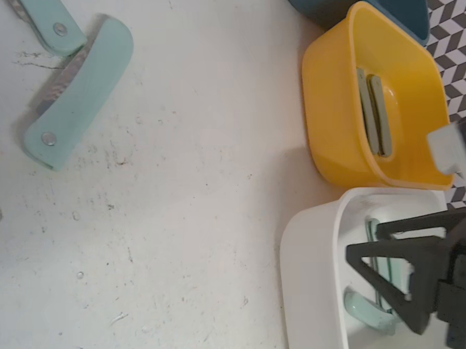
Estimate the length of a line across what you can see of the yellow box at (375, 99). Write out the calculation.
Physical size: about 17.0 cm
Opposite edges: (371, 6), (379, 185)
Size in pixels = sqrt((379 - 371)^2 + (185 - 6)^2) = 179 px
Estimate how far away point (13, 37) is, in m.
0.187
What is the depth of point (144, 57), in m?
0.243
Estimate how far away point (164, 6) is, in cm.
26.3
